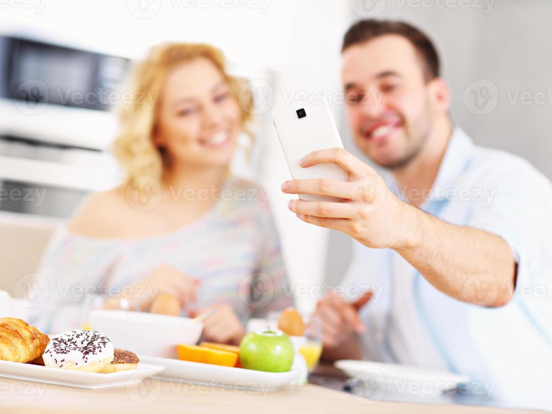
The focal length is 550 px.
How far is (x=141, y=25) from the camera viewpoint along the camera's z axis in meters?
2.42

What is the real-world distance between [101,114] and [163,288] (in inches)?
35.5

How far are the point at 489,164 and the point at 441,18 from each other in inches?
45.1

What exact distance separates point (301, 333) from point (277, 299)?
0.96m

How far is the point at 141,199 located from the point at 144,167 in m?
0.13

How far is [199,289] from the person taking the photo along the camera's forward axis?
209cm

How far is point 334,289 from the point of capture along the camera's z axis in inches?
98.9

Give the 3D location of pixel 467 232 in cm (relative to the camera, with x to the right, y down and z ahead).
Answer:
(37, 5, 106)

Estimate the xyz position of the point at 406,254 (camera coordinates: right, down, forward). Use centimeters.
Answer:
(22, 8, 93)

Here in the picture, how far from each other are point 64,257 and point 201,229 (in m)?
0.51

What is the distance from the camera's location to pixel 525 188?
4.74 ft

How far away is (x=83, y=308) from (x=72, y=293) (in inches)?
40.8

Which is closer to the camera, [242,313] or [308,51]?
[242,313]

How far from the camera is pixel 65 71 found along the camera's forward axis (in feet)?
7.83

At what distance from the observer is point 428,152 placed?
1.90m

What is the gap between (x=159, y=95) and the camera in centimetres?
219

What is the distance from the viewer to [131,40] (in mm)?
2413

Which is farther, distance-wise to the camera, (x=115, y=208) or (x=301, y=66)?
(x=301, y=66)

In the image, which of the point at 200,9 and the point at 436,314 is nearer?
the point at 436,314

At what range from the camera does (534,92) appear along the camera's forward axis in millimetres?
2174

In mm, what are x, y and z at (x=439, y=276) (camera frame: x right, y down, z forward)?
(303, 129, 1014)

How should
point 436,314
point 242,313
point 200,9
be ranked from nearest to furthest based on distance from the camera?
1. point 436,314
2. point 242,313
3. point 200,9

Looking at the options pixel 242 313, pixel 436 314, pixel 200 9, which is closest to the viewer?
pixel 436 314
